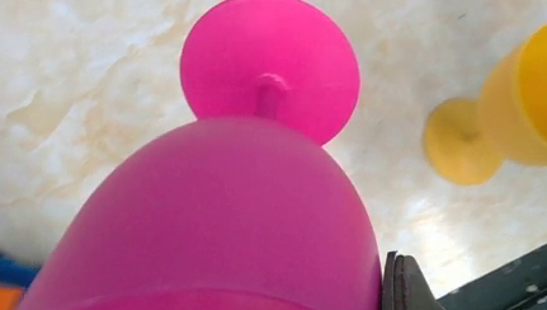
Q1. Point [163, 107] vs point [353, 291]: is the first one farther from the camera?
A1. yes

Q2. Let me know the depth of point [23, 247]. Measure in millimeters. Leave out the unit.
A2. 414

Q3. is point [345, 145] behind point [361, 276] depth-wise
A3. yes

Q4. Please report the distance between the lens and point [185, 175]. Measure in millimeters. Leave out the unit.
A4. 114

Q5. Find out if point [307, 165] is farther than 80 mm from the camera
A5. yes

Q6. I'm wondering how far point [163, 107] is from point [345, 145]. Measure in millimeters. Leave out the unit.
A6. 140

